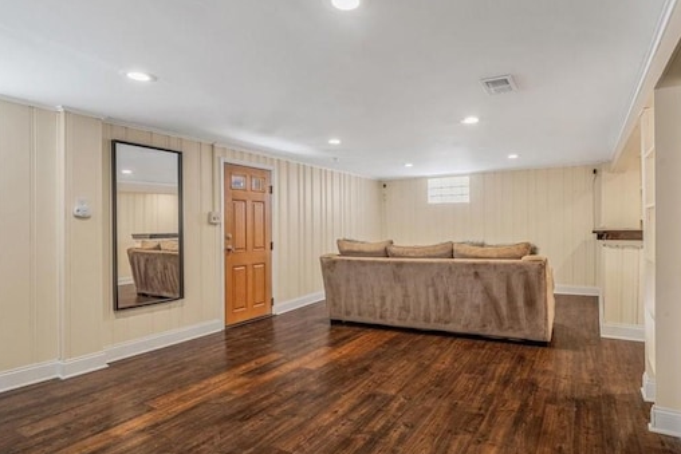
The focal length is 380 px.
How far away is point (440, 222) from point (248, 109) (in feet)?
18.0

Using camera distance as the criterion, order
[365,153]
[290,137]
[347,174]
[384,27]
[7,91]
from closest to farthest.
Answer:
[384,27] < [7,91] < [290,137] < [365,153] < [347,174]

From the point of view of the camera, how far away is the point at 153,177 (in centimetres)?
430

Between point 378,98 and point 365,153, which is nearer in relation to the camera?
point 378,98

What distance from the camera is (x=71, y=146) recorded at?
3633mm

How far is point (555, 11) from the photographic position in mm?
1821

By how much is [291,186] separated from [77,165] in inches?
116

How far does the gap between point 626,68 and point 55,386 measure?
495cm

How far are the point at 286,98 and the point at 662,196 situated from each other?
2729mm

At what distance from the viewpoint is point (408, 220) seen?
333 inches

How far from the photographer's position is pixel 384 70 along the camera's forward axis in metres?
2.60

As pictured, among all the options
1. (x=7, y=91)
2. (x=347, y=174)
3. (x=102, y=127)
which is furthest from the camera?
(x=347, y=174)

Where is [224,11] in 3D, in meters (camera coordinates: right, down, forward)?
(-0.56, -1.05, 1.93)

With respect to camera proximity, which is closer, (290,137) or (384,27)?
(384,27)

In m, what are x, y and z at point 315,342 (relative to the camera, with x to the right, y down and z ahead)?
(-0.26, 1.27, 4.25)

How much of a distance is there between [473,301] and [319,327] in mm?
1938

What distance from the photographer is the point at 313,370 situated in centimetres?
339

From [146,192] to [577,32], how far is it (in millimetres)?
4060

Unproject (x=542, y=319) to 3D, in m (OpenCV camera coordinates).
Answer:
(2.04, 0.93, 3.72)

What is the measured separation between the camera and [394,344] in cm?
404

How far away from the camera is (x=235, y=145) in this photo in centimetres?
509

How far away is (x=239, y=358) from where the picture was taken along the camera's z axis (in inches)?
150

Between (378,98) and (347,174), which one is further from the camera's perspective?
(347,174)
